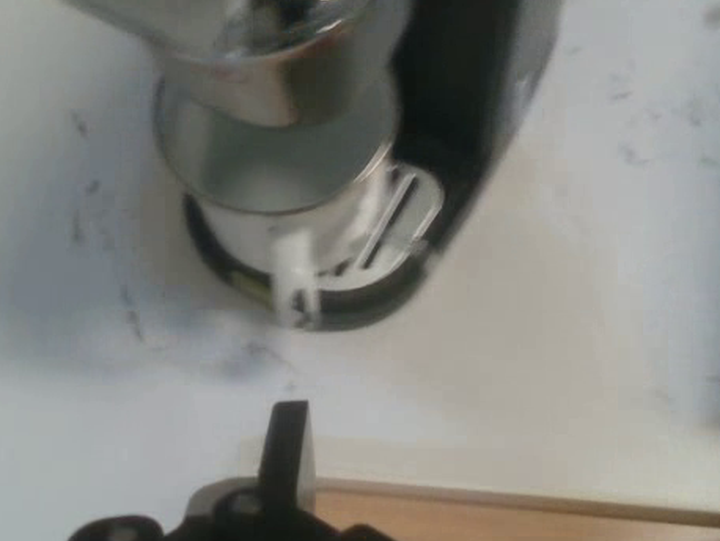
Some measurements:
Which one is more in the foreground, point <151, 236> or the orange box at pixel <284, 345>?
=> No orange box visible
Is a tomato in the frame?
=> No
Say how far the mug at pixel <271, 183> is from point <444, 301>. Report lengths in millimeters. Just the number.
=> 122
